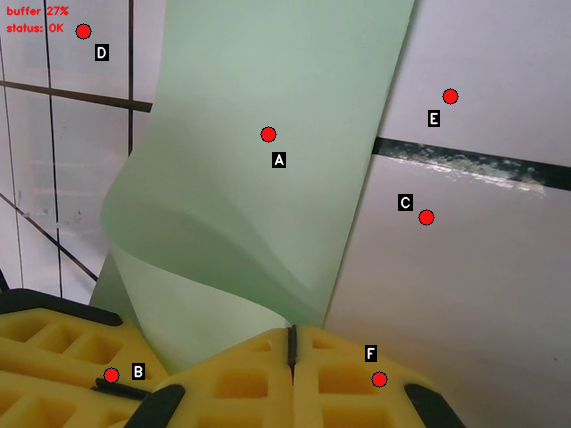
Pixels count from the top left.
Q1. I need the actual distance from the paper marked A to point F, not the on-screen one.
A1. Estimated: 70 millimetres.

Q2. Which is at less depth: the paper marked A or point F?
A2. Point F is the nearer one.

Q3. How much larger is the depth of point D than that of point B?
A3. Point D is 81 millimetres farther back.

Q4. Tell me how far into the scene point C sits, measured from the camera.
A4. 76 millimetres.

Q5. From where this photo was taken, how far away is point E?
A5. Maybe 70 millimetres.

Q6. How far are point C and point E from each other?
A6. I get 25 millimetres.

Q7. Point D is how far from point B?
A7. I'd say 164 millimetres.

